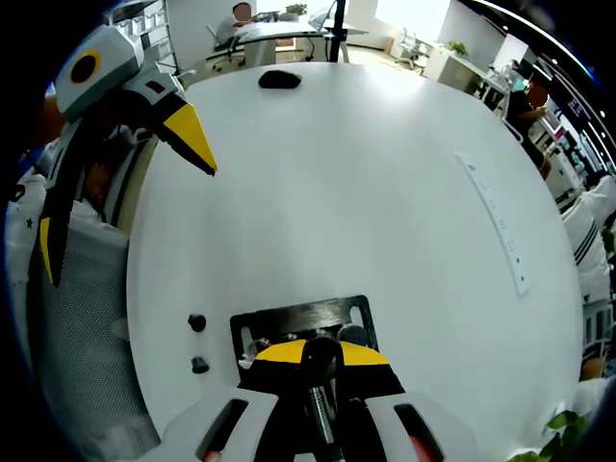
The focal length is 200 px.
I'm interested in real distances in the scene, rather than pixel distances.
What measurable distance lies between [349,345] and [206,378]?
0.543 ft

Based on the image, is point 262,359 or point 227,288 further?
point 227,288

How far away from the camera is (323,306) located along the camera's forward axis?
0.15 m

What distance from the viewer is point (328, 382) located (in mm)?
138

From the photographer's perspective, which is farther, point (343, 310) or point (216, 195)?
point (216, 195)

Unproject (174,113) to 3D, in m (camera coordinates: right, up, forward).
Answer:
(-0.080, 0.075, 0.075)

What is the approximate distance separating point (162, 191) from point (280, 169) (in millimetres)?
184

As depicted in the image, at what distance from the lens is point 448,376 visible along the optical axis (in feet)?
0.56

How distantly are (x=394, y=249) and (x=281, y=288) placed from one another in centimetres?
13.1

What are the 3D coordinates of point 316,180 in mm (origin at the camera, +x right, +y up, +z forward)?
(-2, 84, 249)

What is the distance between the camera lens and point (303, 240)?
21.8 centimetres

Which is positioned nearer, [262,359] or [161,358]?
[262,359]

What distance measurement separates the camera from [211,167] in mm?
90

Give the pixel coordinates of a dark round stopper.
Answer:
[320,361]

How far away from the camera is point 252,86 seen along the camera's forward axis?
34.7cm

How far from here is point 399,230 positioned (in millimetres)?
232

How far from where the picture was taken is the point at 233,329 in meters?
0.17

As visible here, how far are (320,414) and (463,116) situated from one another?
728 mm
